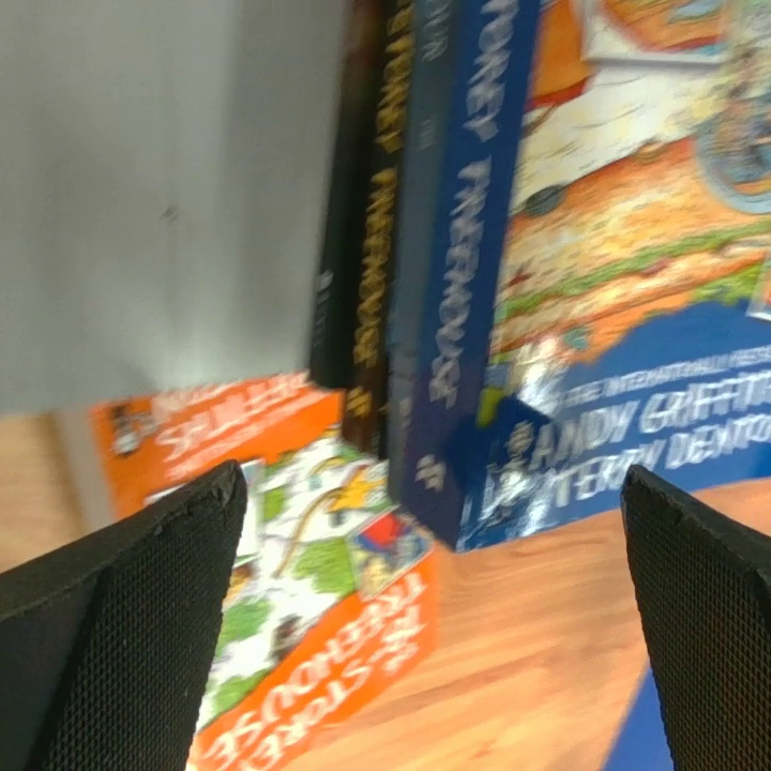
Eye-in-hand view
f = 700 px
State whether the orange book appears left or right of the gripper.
Left

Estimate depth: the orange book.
277 mm

